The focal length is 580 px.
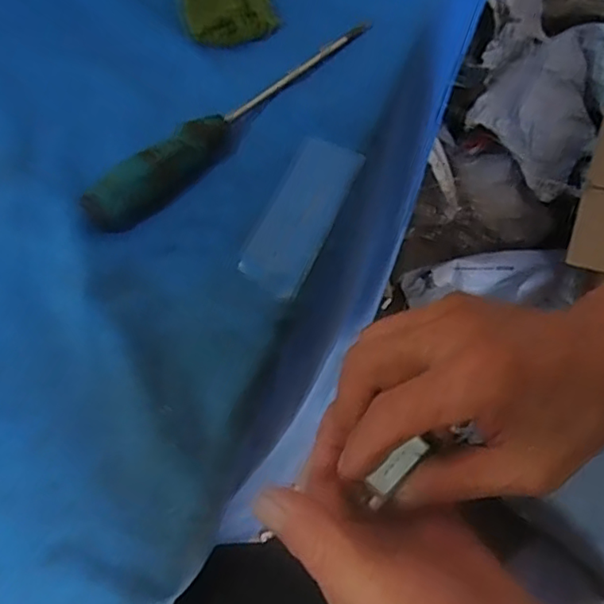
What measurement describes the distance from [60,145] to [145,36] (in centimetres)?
10.8

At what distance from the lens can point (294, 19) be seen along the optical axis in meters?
0.441

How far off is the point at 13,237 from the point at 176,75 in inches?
6.30

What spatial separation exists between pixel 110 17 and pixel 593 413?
42.7cm

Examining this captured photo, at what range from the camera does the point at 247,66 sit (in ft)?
1.390

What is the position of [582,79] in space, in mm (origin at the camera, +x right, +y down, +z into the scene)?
(441, -351, 918)

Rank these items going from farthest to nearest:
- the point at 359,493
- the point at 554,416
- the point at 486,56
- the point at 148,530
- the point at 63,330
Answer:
the point at 486,56 → the point at 63,330 → the point at 148,530 → the point at 359,493 → the point at 554,416

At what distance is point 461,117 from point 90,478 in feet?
2.772

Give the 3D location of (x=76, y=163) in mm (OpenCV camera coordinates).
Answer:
(-151, -93, 392)

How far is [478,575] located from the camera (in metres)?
0.250

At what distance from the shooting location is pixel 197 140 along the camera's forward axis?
376mm

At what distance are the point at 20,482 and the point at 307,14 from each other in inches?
15.02

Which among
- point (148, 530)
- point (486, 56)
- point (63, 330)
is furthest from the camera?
point (486, 56)

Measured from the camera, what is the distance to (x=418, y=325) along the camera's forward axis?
268 mm

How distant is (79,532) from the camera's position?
1.011ft

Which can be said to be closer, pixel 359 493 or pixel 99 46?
pixel 359 493

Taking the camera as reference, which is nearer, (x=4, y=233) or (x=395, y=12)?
(x=4, y=233)

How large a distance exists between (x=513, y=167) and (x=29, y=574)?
906 millimetres

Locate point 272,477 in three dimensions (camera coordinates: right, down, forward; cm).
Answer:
(-2.8, 16.7, 55.6)

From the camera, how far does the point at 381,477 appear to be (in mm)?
272

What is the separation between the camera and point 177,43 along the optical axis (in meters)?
0.428

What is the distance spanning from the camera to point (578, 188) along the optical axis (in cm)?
95.4

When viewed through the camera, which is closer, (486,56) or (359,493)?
(359,493)
